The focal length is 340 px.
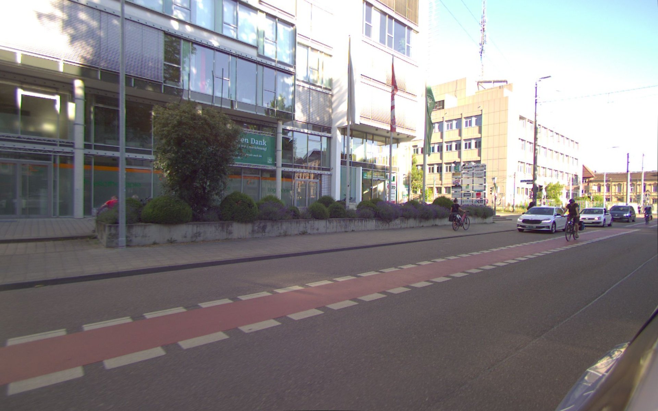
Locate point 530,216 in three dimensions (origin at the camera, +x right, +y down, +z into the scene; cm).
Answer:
(1124, 81, 1854)

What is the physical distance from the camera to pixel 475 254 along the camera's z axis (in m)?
10.1

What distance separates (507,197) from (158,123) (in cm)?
6931

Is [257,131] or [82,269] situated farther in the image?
[257,131]

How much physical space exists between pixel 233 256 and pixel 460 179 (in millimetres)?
21447

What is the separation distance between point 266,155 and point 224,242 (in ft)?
40.2

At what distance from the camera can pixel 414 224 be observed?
18689 millimetres

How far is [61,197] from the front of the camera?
1646 centimetres

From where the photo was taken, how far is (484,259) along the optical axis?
917cm

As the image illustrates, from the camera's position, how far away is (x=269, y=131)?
2428cm

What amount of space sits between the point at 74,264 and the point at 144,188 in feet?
40.2

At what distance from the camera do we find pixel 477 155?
234 ft

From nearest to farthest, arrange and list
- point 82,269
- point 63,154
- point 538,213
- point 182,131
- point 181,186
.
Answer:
point 82,269 < point 182,131 < point 181,186 < point 63,154 < point 538,213

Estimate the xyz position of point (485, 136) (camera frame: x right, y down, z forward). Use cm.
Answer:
(3298, -1281, 6992)

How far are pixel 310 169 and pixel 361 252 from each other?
637 inches

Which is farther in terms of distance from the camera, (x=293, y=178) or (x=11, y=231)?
(x=293, y=178)

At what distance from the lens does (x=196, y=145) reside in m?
11.0

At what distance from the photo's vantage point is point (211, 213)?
465 inches

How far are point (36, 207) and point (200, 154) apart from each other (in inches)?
422

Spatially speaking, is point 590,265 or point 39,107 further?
point 39,107

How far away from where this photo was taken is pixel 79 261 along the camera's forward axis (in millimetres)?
7857

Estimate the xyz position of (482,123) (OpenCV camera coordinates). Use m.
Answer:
(32.82, -15.72, 70.81)

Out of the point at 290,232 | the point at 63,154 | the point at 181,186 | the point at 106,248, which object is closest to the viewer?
the point at 106,248
